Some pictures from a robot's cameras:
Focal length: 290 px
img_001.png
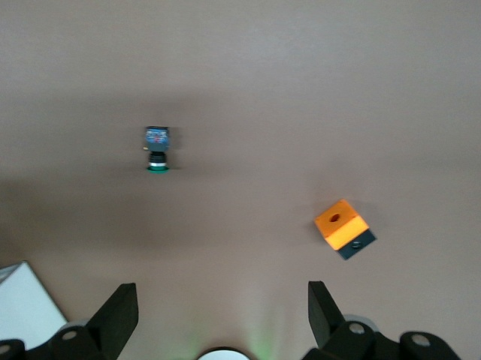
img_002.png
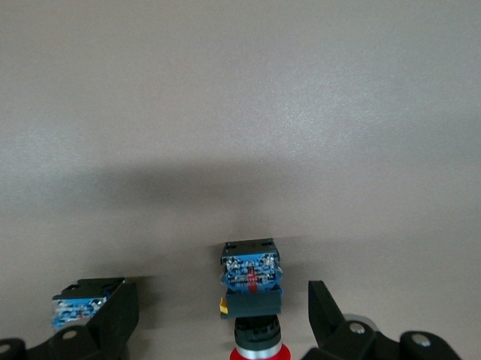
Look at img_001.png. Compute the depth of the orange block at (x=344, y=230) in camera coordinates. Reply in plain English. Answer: Roughly 20.2 in from the viewpoint.
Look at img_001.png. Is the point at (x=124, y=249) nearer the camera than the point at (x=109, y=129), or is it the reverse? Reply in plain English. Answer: The point at (x=109, y=129) is the nearer one.
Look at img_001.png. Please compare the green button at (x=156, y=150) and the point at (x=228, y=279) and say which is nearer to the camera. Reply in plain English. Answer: The closer one is the green button at (x=156, y=150).
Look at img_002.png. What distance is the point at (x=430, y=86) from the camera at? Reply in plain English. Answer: Around 7.2 in.
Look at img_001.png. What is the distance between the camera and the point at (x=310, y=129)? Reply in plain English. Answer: That's 20.6 in.
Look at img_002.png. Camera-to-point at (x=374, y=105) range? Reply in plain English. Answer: That's 7.3 in.
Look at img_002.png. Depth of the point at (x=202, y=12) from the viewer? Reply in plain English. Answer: 7.1 in from the camera.
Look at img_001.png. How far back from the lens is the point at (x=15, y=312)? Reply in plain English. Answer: It's roughly 20.7 in from the lens.
